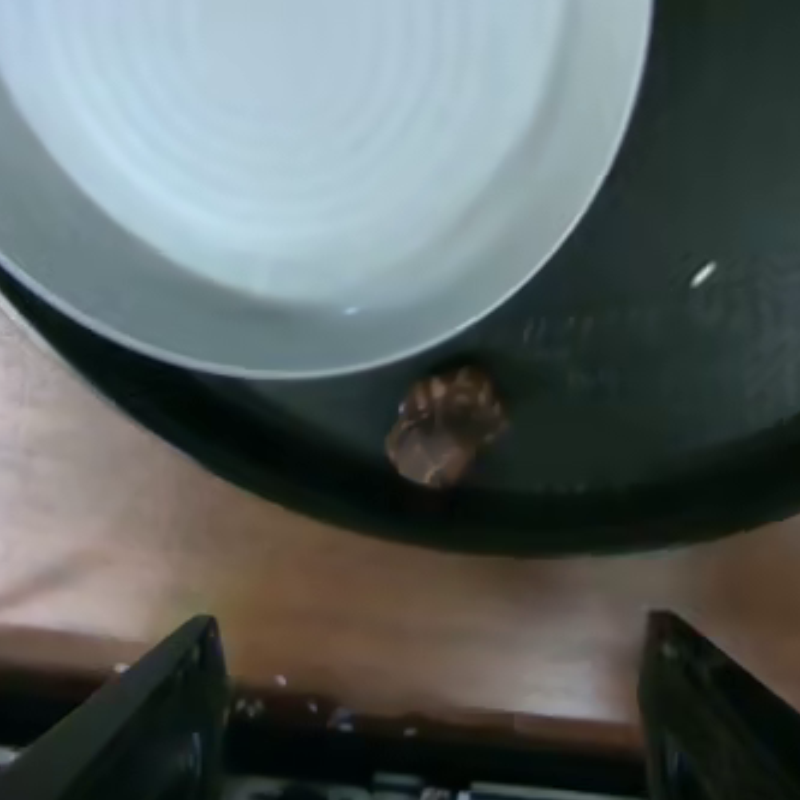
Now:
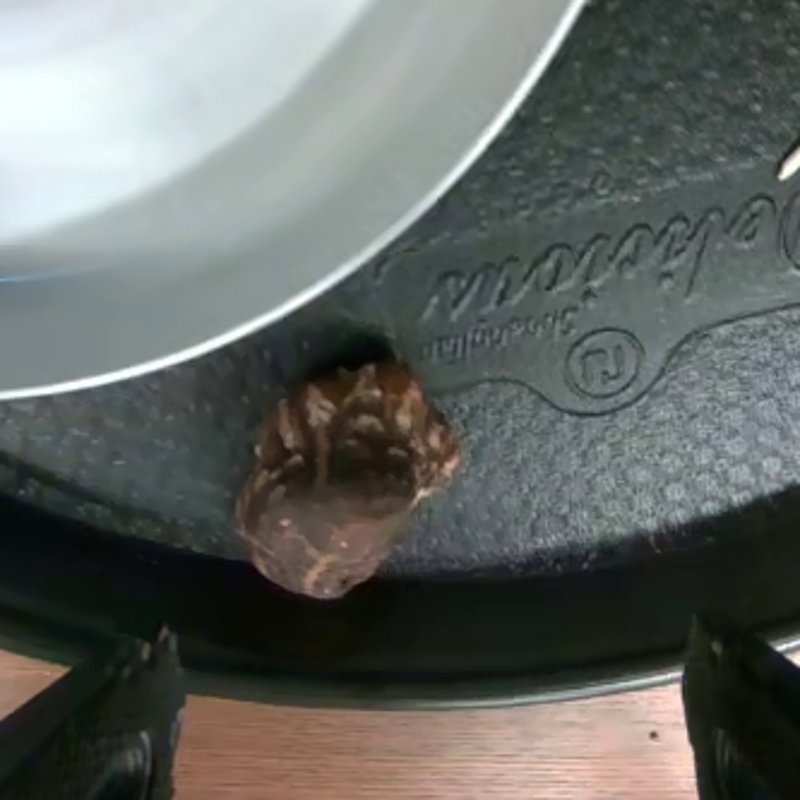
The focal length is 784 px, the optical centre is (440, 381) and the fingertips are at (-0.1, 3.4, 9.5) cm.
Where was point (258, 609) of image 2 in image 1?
[395, 494]
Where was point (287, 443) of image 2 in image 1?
[419, 406]
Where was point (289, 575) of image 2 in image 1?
[415, 474]
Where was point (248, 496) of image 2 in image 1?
[397, 432]
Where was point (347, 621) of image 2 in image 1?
[445, 504]
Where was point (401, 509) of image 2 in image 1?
[477, 444]
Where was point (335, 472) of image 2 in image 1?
[444, 422]
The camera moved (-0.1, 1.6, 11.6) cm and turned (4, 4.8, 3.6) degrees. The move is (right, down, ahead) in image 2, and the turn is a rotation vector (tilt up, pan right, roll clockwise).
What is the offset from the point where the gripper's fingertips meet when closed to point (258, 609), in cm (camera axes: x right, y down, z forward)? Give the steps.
Same point in image 1: (395, 494)
Lens distortion: small
Corrected for the turn = (395, 494) rotated by (-4, -4.8, -3.6) degrees = (337, 556)
Shift in x = 337 − 258 = 79 px
Pixels from centre = 337 − 440 = -103 px
Depth = (focal length × move right − pixels from centre × move ahead) / shift = (784 × (-0.1) − (-103) × 11.6) / 79 = (-78.4 − (-1194.8)) / 79 = 1116.4 / 79 = 14.1 cm
Right of the camera = (x − centre x) × depth / focal length = (258 − 440) × 14.1 / 784 = -3.3 cm
Down from the camera = (y − centre y) × depth / focal length = (609 − 381) × 14.1 / 784 = 4.1 cm
Offset = (right, down, depth) − fingertips = (-3.3, 4.1, 14.1) − (-0.1, 3.4, 9.5) = (-3.2, 0.7, 4.6) cm
Between the fingers? no
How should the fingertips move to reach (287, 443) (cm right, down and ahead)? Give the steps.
Same point in image 1: (419, 406)
Lens distortion: small
Corrected for the turn = (419, 406) rotated by (-4, -4.8, -3.6) degrees = (356, 465)
Shift in x = 356 − 287 = 69 px
Pixels from centre = 356 − 440 = -84 px
Depth = (focal length × move right − pixels from centre × move ahead) / shift = (784 × (-0.1) − (-84) × 11.6) / 69 = (-78.4 − (-974.4)) / 69 = 896 / 69 = 13.0 cm
Right of the camera = (x − centre x) × depth / focal length = (287 − 440) × 13.0 / 784 = -2.5 cm
Down from the camera = (y − centre y) × depth / focal length = (443 − 381) × 13.0 / 784 = 1.0 cm
Offset = (right, down, depth) − fingertips = (-2.5, 1.0, 13.0) − (-0.1, 3.4, 9.5) = (-2.4, -2.4, 3.5) cm
Between the fingers? no
